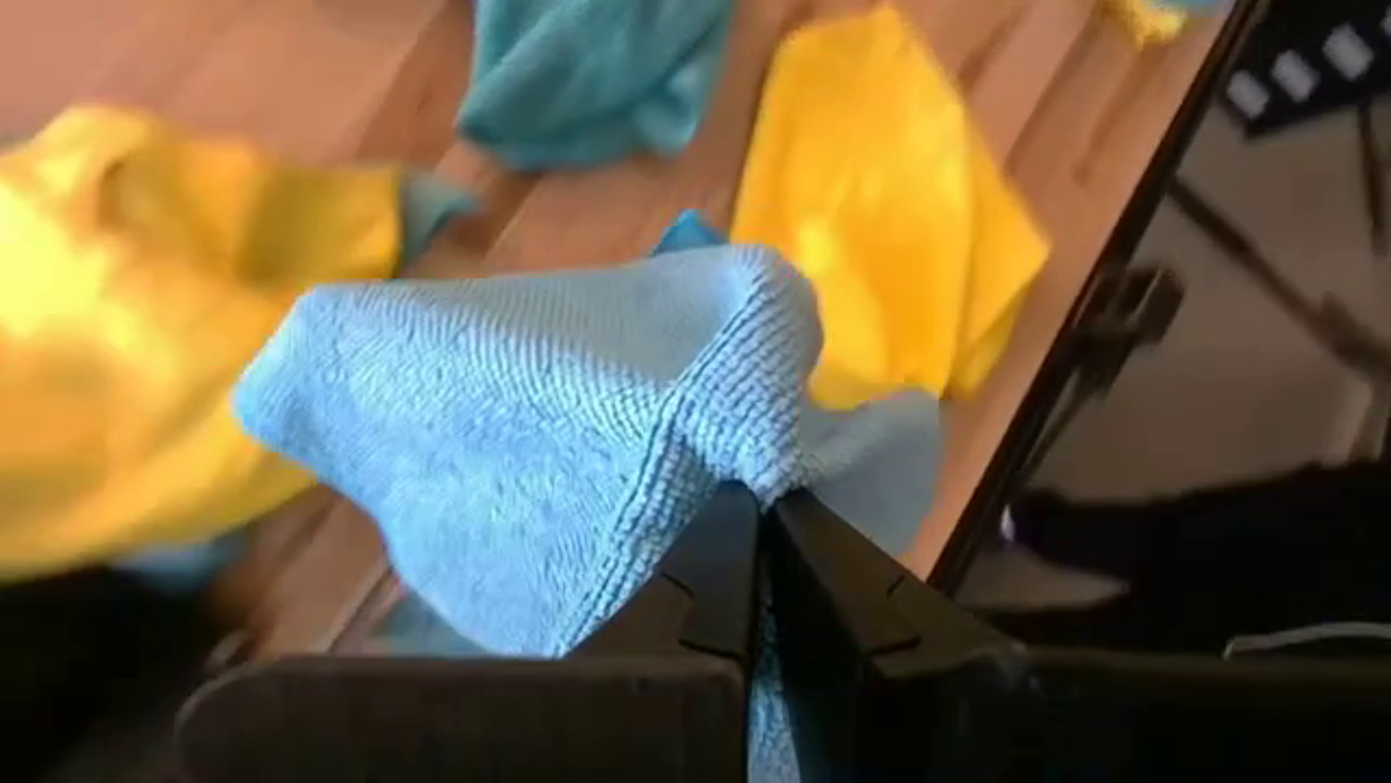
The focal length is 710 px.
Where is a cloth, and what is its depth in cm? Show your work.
Location: (596, 68)
Opposite edges: (472, 84), (713, 84)
Size in the image = 713 − 472 = 241 px
Physical size ≈ 11.6 cm
Depth = focal length × physical size ÷ size in the image = 710 × 11.6 ÷ 241 = 34.2 cm
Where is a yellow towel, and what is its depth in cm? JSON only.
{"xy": [170, 235], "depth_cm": 25.8}
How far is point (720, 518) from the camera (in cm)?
8.9
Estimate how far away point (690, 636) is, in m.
0.06
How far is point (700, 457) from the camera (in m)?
0.10
